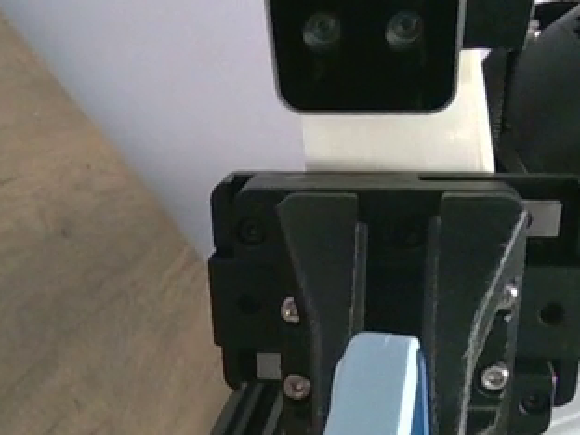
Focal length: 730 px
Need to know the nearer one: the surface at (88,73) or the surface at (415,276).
the surface at (415,276)
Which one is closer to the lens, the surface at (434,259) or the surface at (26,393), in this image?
the surface at (434,259)
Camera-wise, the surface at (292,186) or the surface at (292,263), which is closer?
the surface at (292,263)
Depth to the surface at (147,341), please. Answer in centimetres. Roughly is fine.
59 cm
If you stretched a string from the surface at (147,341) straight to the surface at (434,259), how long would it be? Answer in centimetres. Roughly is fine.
47 cm
